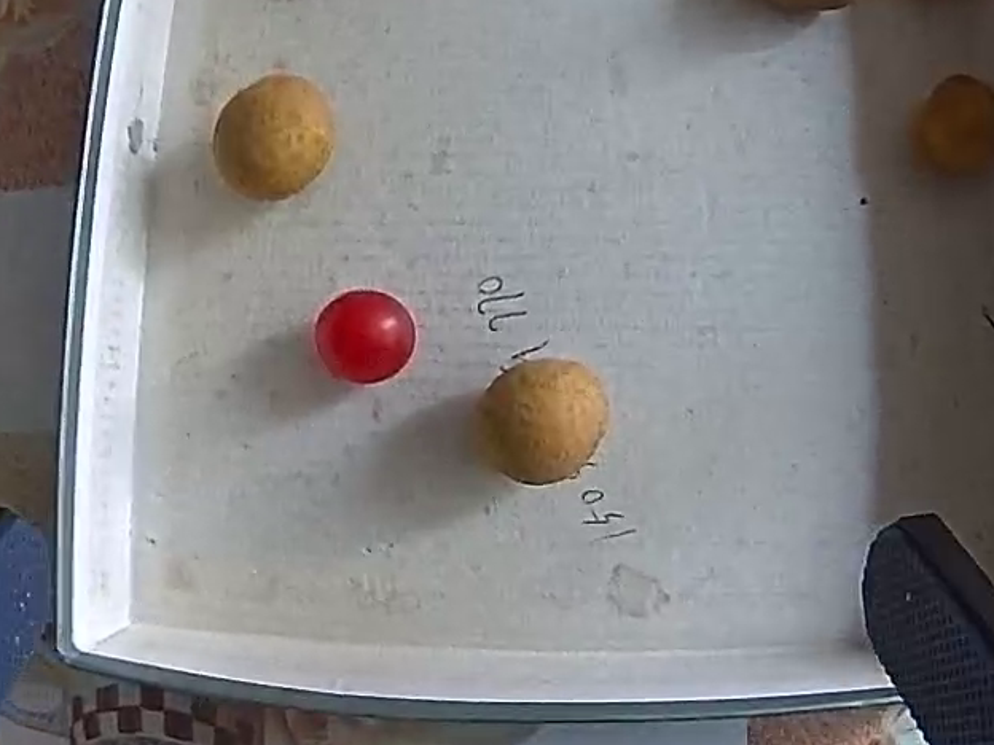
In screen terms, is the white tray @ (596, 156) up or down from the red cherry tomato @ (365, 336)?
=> Up
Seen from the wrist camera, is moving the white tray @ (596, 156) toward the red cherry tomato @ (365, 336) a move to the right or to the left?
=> Left
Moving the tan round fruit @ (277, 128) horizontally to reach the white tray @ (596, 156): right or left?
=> Right
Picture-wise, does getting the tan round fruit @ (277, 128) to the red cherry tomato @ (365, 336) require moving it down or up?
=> Down
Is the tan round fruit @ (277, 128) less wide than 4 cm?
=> Yep
